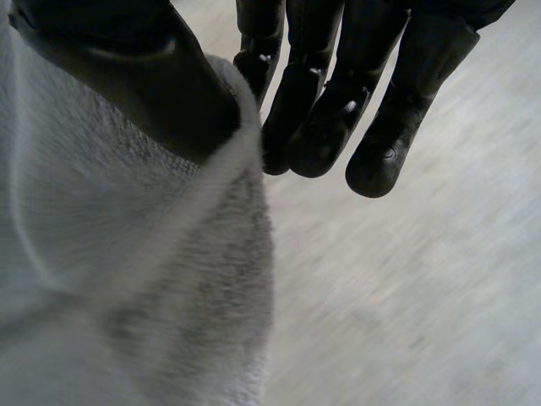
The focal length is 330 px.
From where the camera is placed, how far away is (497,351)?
1.510ft

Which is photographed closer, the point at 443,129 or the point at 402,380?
the point at 402,380

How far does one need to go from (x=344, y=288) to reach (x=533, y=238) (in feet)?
1.06

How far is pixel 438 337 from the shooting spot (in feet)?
1.55

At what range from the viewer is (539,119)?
641mm

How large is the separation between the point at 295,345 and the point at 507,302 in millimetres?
323

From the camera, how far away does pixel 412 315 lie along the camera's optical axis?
48.6cm

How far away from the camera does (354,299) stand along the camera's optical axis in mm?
500

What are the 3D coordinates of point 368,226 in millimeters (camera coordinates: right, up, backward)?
(167, -43, -553)

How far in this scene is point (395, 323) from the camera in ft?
1.58

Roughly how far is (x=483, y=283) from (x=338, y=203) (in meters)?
0.25

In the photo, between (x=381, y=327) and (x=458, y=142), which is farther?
(x=458, y=142)

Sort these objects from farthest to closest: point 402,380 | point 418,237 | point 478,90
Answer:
point 478,90 > point 418,237 > point 402,380

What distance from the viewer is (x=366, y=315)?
1.602 ft

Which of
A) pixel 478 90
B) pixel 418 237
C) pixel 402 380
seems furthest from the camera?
pixel 478 90

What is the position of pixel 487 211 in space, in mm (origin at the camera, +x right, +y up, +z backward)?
(372, -18, -558)

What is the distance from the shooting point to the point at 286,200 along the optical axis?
57.8cm

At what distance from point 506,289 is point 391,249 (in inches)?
6.90

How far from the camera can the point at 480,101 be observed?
0.67m

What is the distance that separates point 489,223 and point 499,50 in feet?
1.46

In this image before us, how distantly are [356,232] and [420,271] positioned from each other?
0.11 metres

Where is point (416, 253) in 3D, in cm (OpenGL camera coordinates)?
(23.8, -8.5, -53.0)
